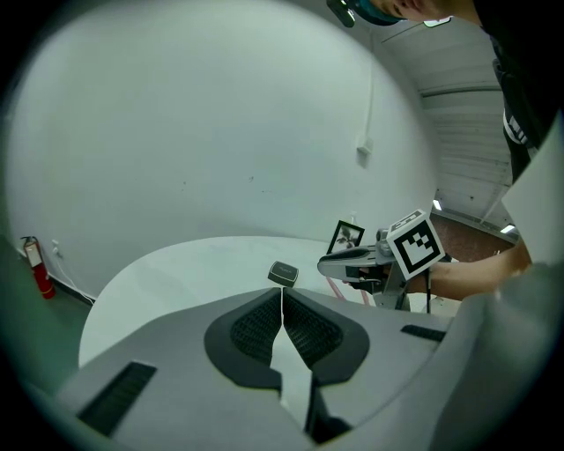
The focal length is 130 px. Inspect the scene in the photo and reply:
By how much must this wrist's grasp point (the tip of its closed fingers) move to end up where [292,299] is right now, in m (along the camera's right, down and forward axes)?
(0.001, 0.004, -0.019)

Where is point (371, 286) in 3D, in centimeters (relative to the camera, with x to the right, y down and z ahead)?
(15.1, 10.8, 18.3)

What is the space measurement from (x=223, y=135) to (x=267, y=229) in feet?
1.367

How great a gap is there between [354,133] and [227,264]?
840 mm

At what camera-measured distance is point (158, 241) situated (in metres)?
0.433

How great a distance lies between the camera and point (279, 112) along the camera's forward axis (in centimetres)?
45.1

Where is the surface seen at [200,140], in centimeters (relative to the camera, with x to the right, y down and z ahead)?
(-28.5, -29.2, 39.3)

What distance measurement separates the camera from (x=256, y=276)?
301 millimetres

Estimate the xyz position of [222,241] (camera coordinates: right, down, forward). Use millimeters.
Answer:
(-187, 65, 410)

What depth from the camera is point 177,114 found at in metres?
0.328

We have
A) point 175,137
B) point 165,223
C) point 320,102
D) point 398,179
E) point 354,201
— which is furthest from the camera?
point 398,179

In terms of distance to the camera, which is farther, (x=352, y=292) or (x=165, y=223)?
(x=165, y=223)

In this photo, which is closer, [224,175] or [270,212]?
[224,175]

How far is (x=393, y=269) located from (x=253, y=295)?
186 millimetres

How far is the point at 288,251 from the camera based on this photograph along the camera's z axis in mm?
480

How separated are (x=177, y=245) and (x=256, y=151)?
0.418 m

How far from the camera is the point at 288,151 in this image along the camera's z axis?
515 millimetres

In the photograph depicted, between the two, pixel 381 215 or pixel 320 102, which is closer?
pixel 320 102

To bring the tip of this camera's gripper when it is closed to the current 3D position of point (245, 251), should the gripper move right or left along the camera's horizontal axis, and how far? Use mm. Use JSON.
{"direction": "left", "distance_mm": 115}

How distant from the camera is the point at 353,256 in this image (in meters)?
0.235

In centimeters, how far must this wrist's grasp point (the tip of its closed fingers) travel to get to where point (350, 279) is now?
14.3

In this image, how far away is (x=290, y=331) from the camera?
89 millimetres

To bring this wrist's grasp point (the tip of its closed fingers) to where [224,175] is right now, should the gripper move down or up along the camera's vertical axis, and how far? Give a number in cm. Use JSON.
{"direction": "up", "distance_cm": 22.6}

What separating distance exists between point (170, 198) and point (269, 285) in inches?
18.41

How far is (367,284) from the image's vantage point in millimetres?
188

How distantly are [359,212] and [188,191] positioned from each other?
886 mm

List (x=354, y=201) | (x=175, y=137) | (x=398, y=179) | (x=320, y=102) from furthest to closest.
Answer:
(x=398, y=179), (x=354, y=201), (x=320, y=102), (x=175, y=137)
